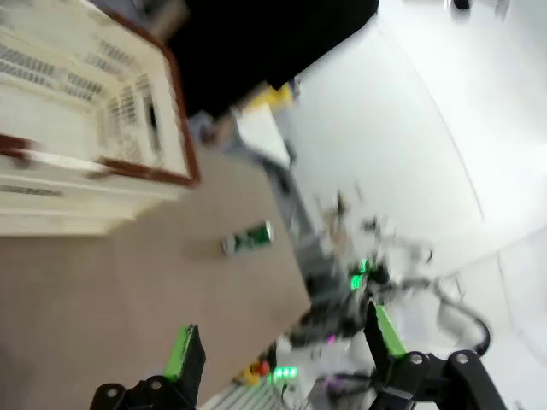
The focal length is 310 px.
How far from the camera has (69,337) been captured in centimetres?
34.3

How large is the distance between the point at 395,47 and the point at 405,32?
0.849 feet

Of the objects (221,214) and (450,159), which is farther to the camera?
(450,159)

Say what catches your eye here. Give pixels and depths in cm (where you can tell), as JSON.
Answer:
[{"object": "green can", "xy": [249, 237]}, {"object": "basket", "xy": [81, 128], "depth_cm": 48.0}]

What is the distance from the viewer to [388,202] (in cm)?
320.0

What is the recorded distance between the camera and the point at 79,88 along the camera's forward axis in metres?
0.421

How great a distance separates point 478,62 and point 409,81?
0.942m

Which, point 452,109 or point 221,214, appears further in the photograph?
point 452,109

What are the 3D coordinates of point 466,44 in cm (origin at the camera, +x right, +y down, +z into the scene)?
(238.3, -200.2, 277.9)

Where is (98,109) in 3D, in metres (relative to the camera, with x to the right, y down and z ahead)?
(-0.307, -0.186, 0.485)

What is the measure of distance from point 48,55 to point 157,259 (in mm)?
426

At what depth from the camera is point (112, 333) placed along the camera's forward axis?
416 millimetres

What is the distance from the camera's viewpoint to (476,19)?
8.771ft

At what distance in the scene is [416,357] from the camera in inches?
3.63

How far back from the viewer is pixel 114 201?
0.333 metres

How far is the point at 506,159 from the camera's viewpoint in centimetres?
263.8

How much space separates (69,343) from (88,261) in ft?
0.453

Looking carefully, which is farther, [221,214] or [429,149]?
[429,149]
